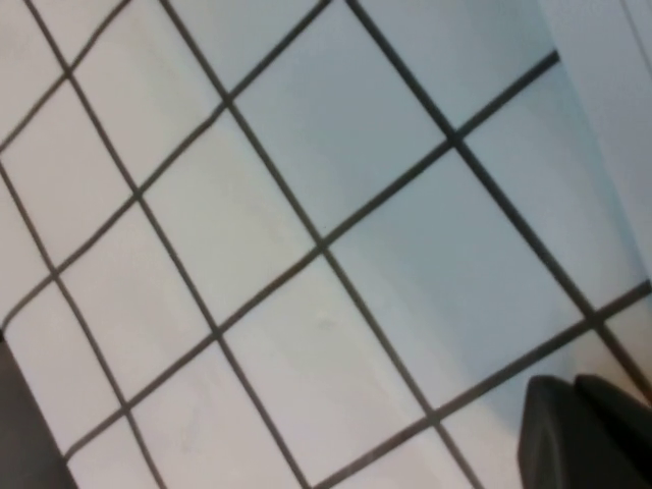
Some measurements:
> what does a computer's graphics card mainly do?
renders images for the screen
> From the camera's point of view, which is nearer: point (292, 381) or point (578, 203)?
point (578, 203)
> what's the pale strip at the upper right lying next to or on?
it's on or right over the white surface with the dark grid lines.
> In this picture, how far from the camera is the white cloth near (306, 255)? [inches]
6.7
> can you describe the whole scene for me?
a white surface with dark crossing lines fills most of the view, and some of the lines look a bit wavy, like on fabric. there's a plain pale strip at the upper right and a dark grey area at the lower left. a black object, probably part of the gripper, pokes in at the bottom right corner.
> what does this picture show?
a close-up, tilted view of a white surface with a dark grid pattern, with a black object at the bottom right corner.
